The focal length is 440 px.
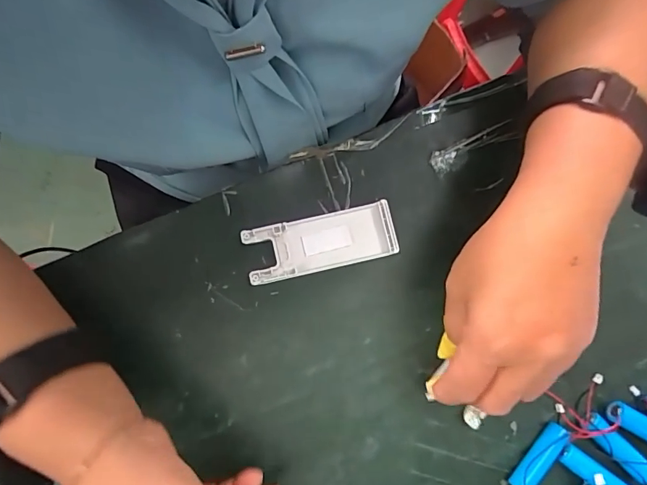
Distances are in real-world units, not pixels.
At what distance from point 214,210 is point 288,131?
8.0cm

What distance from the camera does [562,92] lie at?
9.89 inches

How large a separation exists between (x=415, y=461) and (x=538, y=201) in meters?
0.191

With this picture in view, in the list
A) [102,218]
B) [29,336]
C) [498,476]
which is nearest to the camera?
[29,336]

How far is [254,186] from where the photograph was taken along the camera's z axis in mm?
332

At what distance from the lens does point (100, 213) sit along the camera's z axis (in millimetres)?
1054

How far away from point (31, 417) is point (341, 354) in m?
0.182

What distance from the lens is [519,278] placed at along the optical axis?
0.746 feet

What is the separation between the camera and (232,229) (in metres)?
0.326

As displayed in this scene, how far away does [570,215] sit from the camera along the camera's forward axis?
228 mm

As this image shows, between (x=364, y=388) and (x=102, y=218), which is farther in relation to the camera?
(x=102, y=218)

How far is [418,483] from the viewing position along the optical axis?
0.986 feet

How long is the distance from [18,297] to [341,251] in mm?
203

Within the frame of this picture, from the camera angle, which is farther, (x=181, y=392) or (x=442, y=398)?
(x=181, y=392)

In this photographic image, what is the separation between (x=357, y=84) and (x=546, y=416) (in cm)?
26.2

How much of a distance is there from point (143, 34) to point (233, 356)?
0.210 m

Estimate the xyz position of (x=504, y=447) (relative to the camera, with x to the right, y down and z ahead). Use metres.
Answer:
(0.123, 0.140, 0.307)

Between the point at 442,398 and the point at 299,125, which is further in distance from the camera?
the point at 299,125

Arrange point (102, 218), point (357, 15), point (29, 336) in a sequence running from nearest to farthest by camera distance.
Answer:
point (29, 336) < point (357, 15) < point (102, 218)

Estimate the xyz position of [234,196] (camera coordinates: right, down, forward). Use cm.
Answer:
(-6.7, -3.4, 32.9)

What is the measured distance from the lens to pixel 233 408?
305 mm

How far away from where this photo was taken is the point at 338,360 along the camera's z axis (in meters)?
0.309

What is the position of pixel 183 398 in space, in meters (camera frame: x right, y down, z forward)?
(-0.097, 0.108, 0.305)
